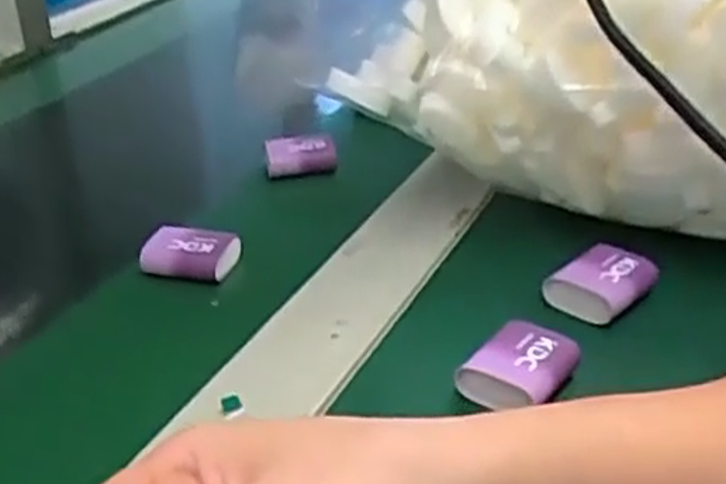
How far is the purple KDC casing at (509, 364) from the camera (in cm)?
37.5
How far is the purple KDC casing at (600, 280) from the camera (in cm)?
42.5
